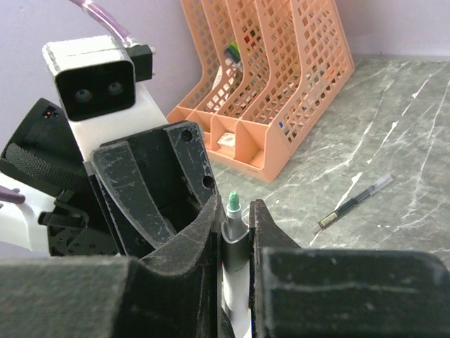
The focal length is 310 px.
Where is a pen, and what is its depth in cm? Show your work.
Pixel: (347, 205)
Endpoints: (313, 231), (391, 176)
Apparent size = sqrt((391 - 313)^2 + (231 - 176)^2) = 95 px
Physical size: about 14.3 cm
Depth = focal length * physical size / apparent size = 310 * 14.3 / 95 = 46.7 cm
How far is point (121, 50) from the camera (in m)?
0.17
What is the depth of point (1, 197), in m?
0.27
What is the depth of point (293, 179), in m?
0.54
